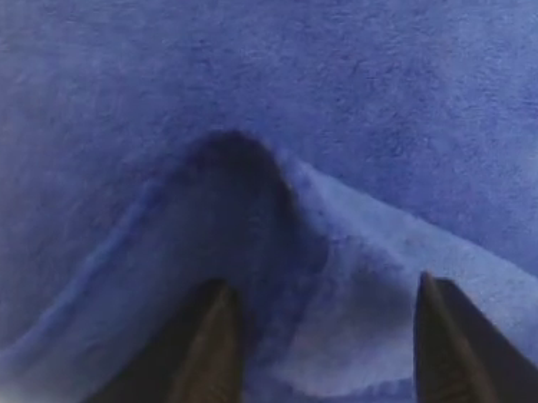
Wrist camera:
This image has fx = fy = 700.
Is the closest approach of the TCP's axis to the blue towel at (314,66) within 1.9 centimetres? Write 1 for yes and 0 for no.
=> 0
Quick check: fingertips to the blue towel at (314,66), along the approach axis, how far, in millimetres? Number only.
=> 33
